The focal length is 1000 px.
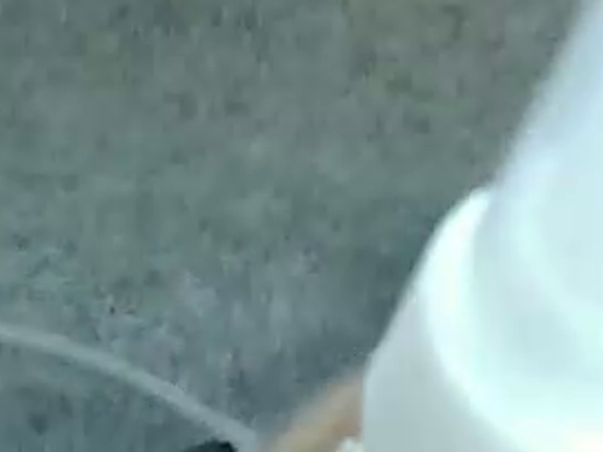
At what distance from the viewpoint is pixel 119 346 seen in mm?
211

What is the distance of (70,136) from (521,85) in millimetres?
118

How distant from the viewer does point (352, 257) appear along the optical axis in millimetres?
228

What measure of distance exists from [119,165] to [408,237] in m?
0.07

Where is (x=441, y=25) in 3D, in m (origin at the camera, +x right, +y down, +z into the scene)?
(0.039, -0.056, 0.283)

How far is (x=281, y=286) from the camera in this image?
222mm

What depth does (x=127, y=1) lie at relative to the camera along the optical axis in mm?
288

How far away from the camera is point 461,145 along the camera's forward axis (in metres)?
0.25

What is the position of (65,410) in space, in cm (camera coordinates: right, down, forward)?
(-4.7, 3.7, 20.1)

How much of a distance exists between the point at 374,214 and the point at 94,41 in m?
0.10

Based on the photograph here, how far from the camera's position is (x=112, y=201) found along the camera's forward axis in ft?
0.78

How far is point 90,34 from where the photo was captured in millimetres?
278

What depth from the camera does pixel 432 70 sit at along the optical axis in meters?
0.27

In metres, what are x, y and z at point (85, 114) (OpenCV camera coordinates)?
(-0.055, -0.028, 0.257)

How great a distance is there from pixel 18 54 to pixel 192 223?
77 millimetres

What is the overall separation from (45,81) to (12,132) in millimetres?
20

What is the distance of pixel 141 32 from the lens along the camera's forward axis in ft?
0.92
